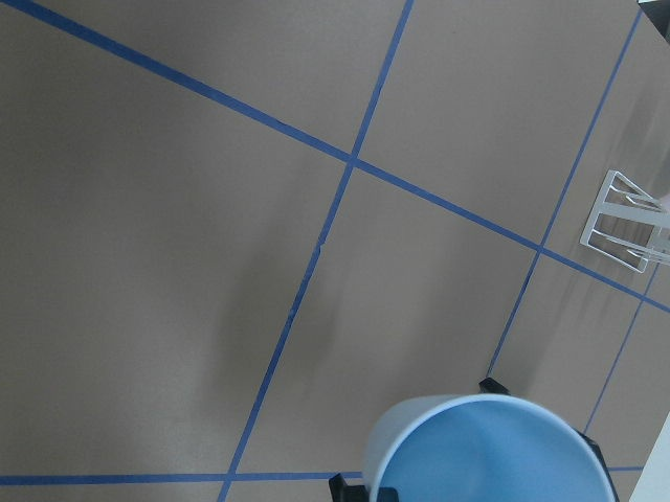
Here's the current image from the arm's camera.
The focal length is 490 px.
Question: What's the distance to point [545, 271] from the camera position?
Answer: approximately 79.5 cm

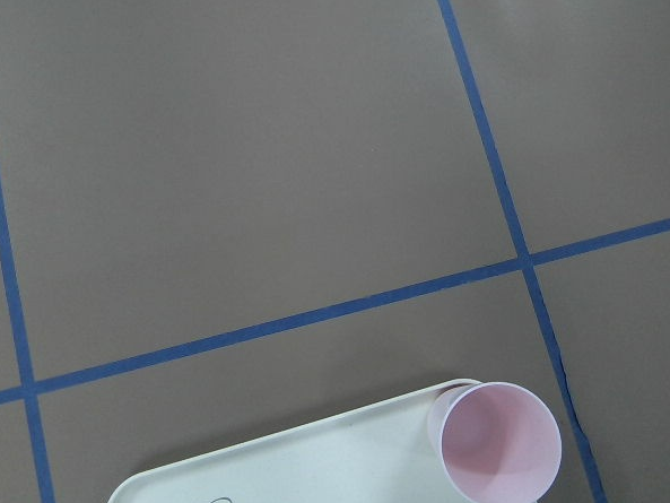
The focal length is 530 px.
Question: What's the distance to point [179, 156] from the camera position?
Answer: approximately 43.1 cm

